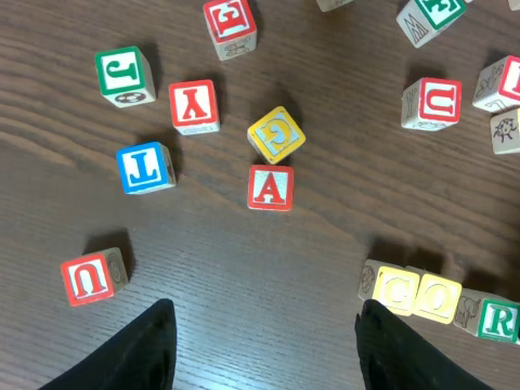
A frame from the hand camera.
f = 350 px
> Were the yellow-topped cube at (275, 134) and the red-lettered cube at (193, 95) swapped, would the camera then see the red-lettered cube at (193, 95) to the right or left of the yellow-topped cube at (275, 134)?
right
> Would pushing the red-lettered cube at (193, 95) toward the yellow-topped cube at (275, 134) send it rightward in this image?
yes
